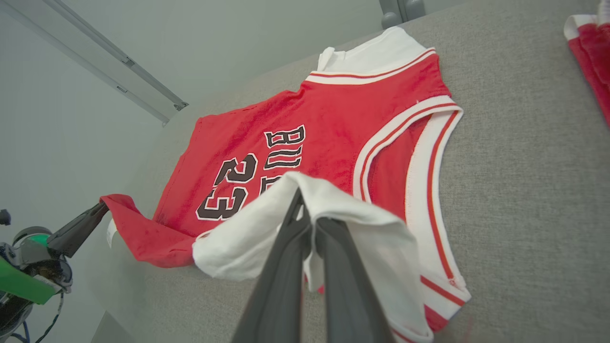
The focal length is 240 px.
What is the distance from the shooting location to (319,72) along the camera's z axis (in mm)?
292

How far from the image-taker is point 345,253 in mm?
68

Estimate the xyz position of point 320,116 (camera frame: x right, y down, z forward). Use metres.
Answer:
(0.017, -0.058, 0.257)

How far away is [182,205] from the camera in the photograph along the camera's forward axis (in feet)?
1.064

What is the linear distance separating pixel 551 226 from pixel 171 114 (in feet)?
4.023

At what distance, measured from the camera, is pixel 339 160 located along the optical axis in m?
0.215

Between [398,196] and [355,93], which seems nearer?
[398,196]

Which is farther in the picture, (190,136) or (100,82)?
(100,82)

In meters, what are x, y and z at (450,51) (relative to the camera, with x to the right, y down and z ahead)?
(0.143, -0.117, 0.226)

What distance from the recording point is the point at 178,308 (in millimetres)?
261

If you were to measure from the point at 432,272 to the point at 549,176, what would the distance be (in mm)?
91

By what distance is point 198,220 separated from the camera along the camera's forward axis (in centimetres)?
29.1

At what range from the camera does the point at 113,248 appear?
42.6 centimetres

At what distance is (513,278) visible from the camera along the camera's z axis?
124 mm

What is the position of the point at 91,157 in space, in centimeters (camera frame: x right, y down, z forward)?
(-76.9, -4.3, 82.2)

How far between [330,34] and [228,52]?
34.9cm

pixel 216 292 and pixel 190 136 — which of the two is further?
pixel 190 136

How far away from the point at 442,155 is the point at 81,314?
1230 mm

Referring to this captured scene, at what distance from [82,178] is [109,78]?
38.7 centimetres

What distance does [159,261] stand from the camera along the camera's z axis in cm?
24.2

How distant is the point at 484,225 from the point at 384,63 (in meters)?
0.195

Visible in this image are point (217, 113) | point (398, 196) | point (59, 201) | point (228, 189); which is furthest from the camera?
point (59, 201)

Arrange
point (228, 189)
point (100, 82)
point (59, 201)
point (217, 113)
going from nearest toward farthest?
point (228, 189) < point (217, 113) < point (59, 201) < point (100, 82)
